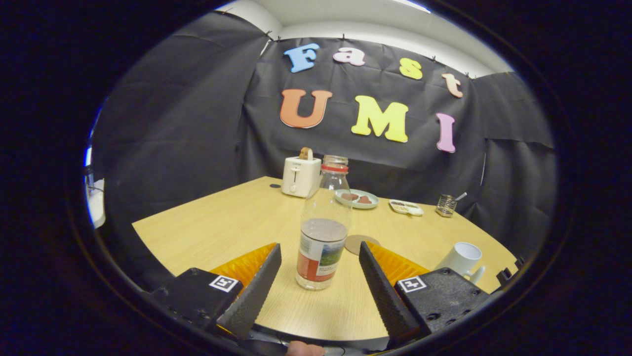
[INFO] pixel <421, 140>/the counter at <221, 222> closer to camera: the counter at <221, 222>
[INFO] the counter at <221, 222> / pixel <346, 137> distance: 0.78 metres
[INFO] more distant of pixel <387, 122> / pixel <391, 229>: pixel <387, 122>
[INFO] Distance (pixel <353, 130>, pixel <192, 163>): 0.95 metres
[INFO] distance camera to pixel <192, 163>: 0.69 metres
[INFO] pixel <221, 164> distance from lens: 0.87 metres
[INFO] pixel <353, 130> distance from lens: 0.87 metres
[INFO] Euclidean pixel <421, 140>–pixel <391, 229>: 0.75 metres
